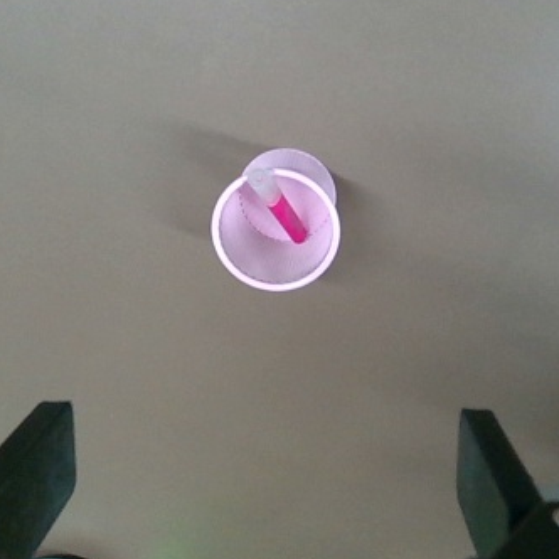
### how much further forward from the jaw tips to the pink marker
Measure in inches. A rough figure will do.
11 inches

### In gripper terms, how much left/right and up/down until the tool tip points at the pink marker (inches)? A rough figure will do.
Left by 1 inch and up by 2 inches

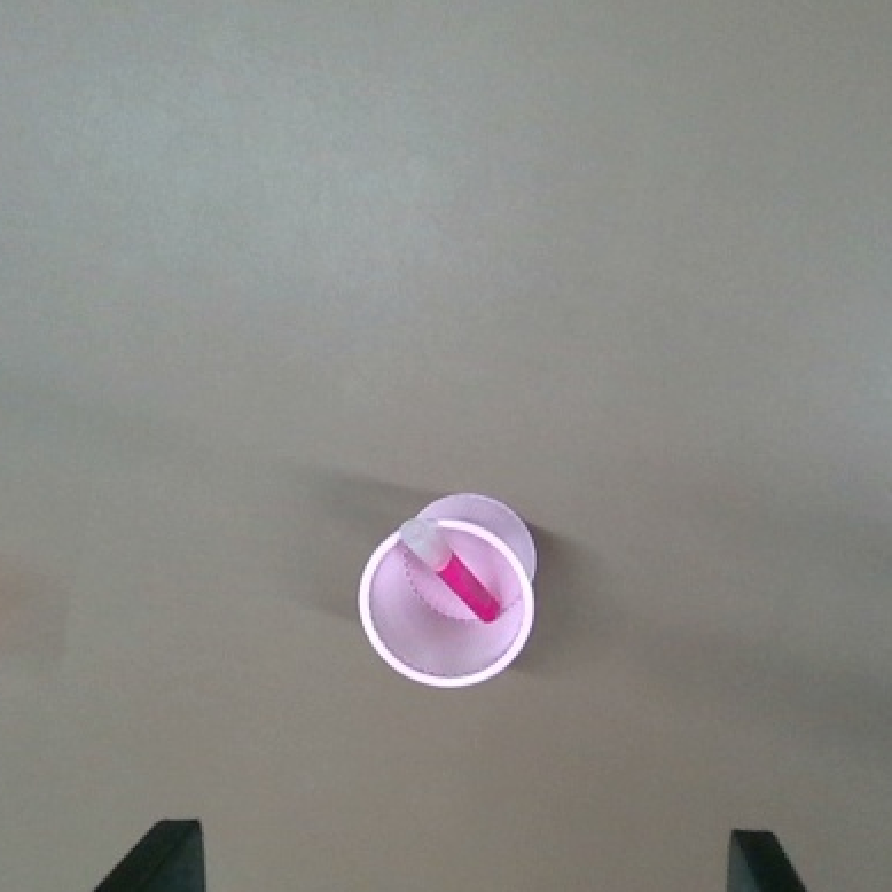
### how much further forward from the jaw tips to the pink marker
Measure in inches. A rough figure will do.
11 inches

